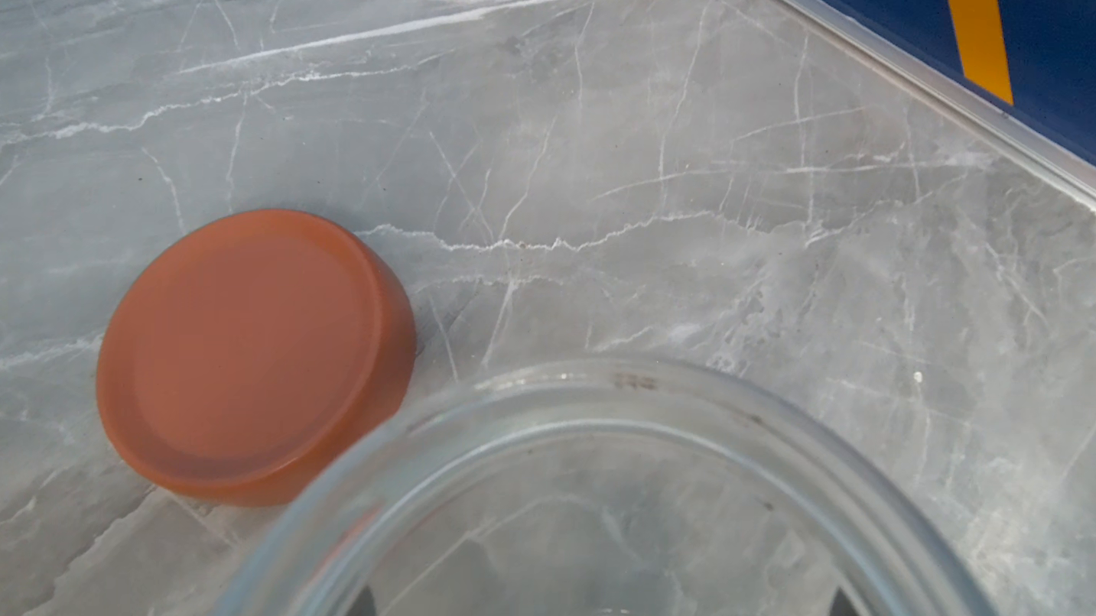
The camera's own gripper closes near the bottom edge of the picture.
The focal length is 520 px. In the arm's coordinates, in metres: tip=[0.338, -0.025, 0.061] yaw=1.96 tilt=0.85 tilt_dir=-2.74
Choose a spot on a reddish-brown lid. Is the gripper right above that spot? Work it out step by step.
Reddish-brown lid: at (259, 336)
Where the gripper would land: (608, 590)
Gap right in the picture ≈ -0.103 m
Gap up in the picture ≈ 0.063 m
Picture right, in the arm's axes = (cos(yaw), sin(yaw)) = (cos(1.96), sin(1.96)) = (-0.379, 0.925)
Picture up, in the arm's axes = (-sin(yaw), cos(yaw)) = (-0.925, -0.379)
Move = gap right * picture right + gap up * picture up = -0.103 * (-0.379, 0.925) + 0.063 * (-0.925, -0.379) = (-0.019, -0.119) m
Goal = tip + move = (0.338, -0.025) + (-0.019, -0.119) = (0.319, -0.144) m
Distance to move = sqrt((-0.019)^2 + (-0.119)^2) = 0.121 m
Lined up (within 0.02 m)? 0.121 >= 0.02, so no
